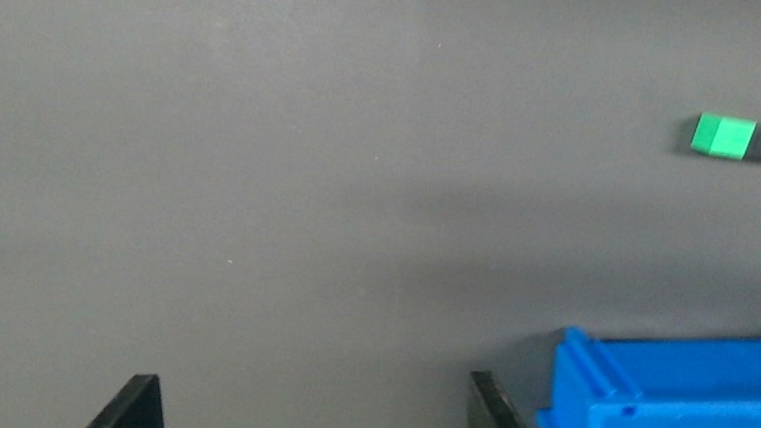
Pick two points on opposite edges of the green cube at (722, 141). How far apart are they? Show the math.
Real size ≈ 3.9 cm
Opposite edges: (720, 156), (726, 117)
Apparent size = √((726 - 720)² + (156 - 117)²) = 39 px
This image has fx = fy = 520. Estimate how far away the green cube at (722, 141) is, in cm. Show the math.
Depth = focal length · real size / apparent size = 520 · 3.9 / 39 = 52.0 cm
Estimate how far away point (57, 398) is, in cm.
69.0
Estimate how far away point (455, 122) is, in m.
0.565
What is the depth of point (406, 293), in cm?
62.2
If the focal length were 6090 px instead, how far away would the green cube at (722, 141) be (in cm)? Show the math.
Depth = focal length · real size / apparent size = 6090 · 3.9 / 39 = 609.0 cm
